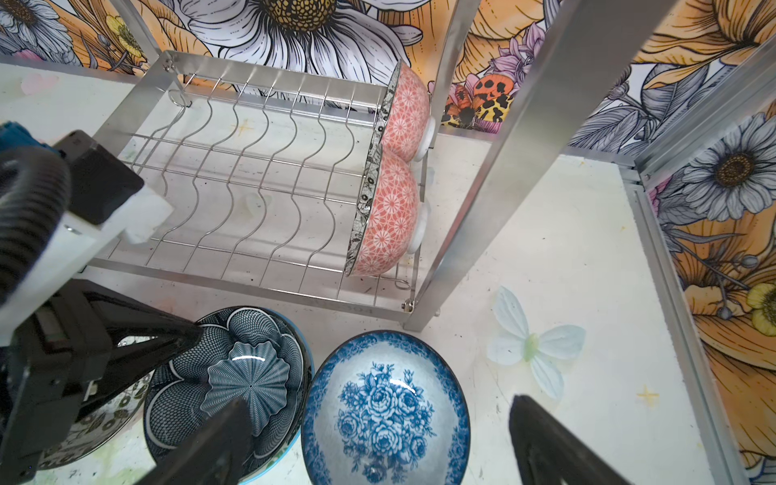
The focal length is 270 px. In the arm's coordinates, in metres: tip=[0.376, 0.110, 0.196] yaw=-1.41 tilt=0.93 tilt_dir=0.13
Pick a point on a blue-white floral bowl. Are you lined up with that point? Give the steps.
Blue-white floral bowl: at (386, 413)
Spot straight below the gripper: (369, 405)
Gap right in the image ≈ 0.014 m
Gap up in the image ≈ -0.005 m
Image right, in the arm's axes = (cos(yaw), sin(yaw)) = (cos(-1.41), sin(-1.41)) = (0.160, -0.987)
Image up, in the arm's axes = (-sin(yaw), cos(yaw)) = (0.987, 0.160)
Move = gap right * image right + gap up * image up = 0.014 * (0.160, -0.987) + (-0.005) * (0.987, 0.160) = (-0.003, -0.015) m
Goal = tip + move = (0.376, 0.110) + (-0.003, -0.015) = (0.373, 0.095) m
Length of the move = sqrt((-0.003)^2 + (-0.015)^2) = 0.015 m
Lined up (within 0.02 m)? 0.015 < 0.02, so yes
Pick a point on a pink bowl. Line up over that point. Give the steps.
Pink bowl: at (389, 203)
Spot straight below the gripper: (369, 405)
Gap right in the image ≈ 0.012 m
Gap up in the image ≈ 0.127 m
Image right, in the arm's axes = (cos(yaw), sin(yaw)) = (cos(-1.41), sin(-1.41)) = (0.160, -0.987)
Image up, in the arm's axes = (-sin(yaw), cos(yaw)) = (0.987, 0.160)
Move = gap right * image right + gap up * image up = 0.012 * (0.160, -0.987) + 0.127 * (0.987, 0.160) = (0.127, 0.008) m
Goal = tip + move = (0.376, 0.110) + (0.127, 0.008) = (0.503, 0.118) m
Length of the move = sqrt(0.127^2 + 0.008^2) = 0.127 m
Lined up before moving (within 0.02 m)? 0.127 >= 0.02, so no
